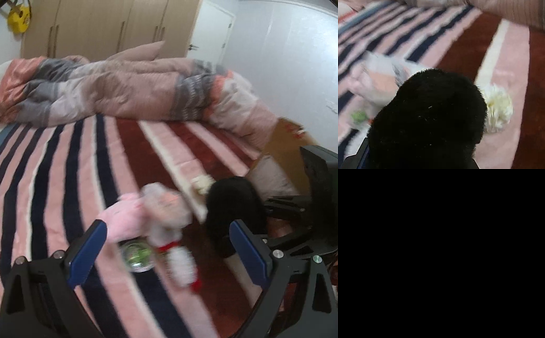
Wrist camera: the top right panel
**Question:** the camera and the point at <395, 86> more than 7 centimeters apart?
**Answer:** Yes

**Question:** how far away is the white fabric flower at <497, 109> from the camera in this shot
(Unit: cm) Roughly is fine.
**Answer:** About 18 centimeters

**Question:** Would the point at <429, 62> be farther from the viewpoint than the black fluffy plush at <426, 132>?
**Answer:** Yes

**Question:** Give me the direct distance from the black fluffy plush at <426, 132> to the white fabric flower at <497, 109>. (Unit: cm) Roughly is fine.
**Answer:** About 12 centimeters

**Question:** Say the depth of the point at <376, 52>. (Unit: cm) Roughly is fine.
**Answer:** About 34 centimeters

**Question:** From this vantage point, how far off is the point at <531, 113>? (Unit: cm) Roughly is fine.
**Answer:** About 19 centimeters

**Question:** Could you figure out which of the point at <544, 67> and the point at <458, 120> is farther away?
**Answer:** The point at <544, 67>

